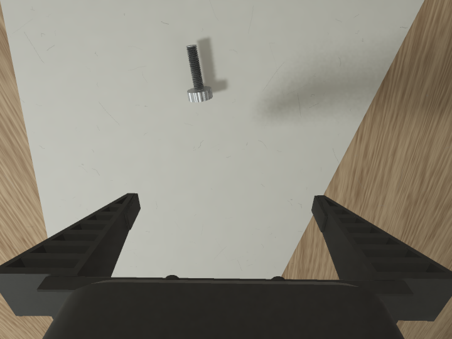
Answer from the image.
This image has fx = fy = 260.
Is point (446,91) less than 50 cm from where the fingers end?
(A) No (B) Yes
B
Could you estimate how far the bolt is from the fingertips of the gripper?
(A) 9 cm (B) 19 cm
A
Check whether point (115,5) lies right of the TCP.
(A) Yes (B) No
B
Straight-line distance, gripper fingertips to point (130,181)?
(A) 7 cm (B) 14 cm
B
Going 4.2 cm along the direction the fingers point: short of point (115,5) still?
(A) Yes (B) No
A
For the gripper to line up with point (115,5), what vertical move in the gripper frame is needed?
(A) down: 10 cm (B) up: 10 cm
B
